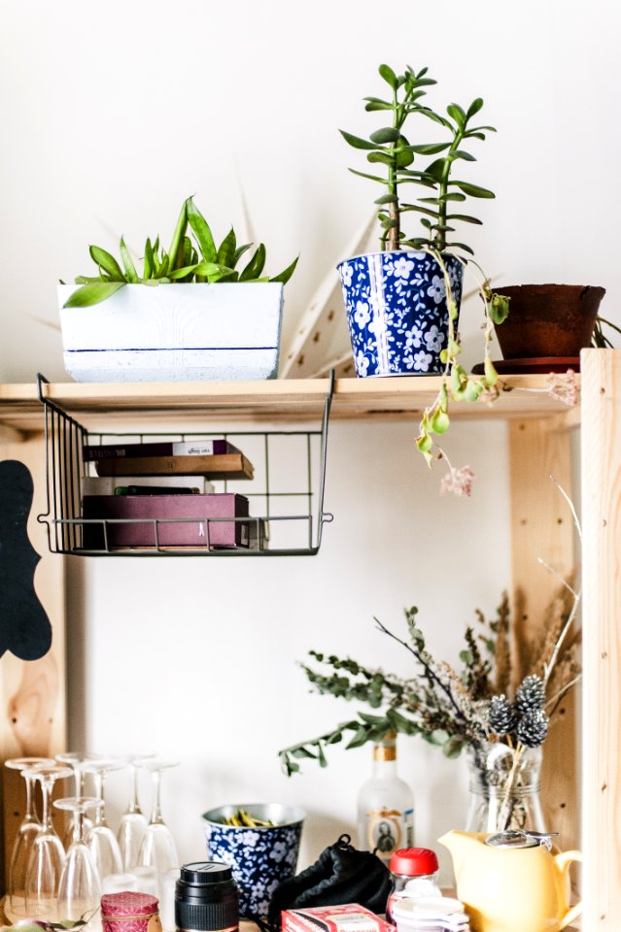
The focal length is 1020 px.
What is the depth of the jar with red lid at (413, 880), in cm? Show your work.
Endpoints: (392, 853), (392, 923)
Actual span ≈ 8.2 cm
Apparent span = 923 − 853 = 70 px
Distance from the camera = focal length × actual span / apparent span = 1020 × 8.2 / 70 = 119.5 cm
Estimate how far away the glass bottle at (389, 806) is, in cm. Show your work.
Endpoints: (387, 735), (386, 863)
Actual span ≈ 17.2 cm
Apparent span = √((387 − 386)² + (863 − 735)²) = 128 px
Distance from the camera = focal length × actual span / apparent span = 1020 × 17.2 / 128 = 137.1 cm
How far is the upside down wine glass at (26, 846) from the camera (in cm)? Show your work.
Endpoints: (24, 758), (24, 917)
Actual span ≈ 20.7 cm
Apparent span = 917 − 758 = 159 px
Distance from the camera = focal length × actual span / apparent span = 1020 × 20.7 / 159 = 132.8 cm
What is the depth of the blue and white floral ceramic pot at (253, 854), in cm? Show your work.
Endpoints: (253, 803), (253, 919)
Actual span ≈ 14.7 cm
Apparent span = 919 − 803 = 116 px
Distance from the camera = focal length × actual span / apparent span = 1020 × 14.7 / 116 = 129.3 cm
